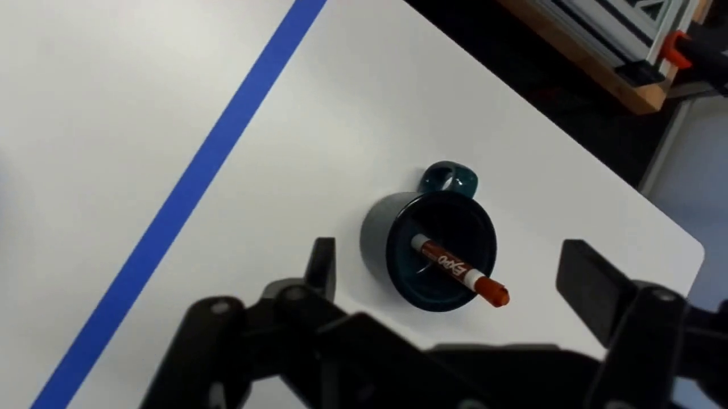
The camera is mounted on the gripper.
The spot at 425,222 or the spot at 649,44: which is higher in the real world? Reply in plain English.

It's the spot at 649,44.

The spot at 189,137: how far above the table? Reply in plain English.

It's 0.0 centimetres up.

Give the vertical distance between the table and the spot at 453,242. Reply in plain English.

Its height is 5.1 centimetres.

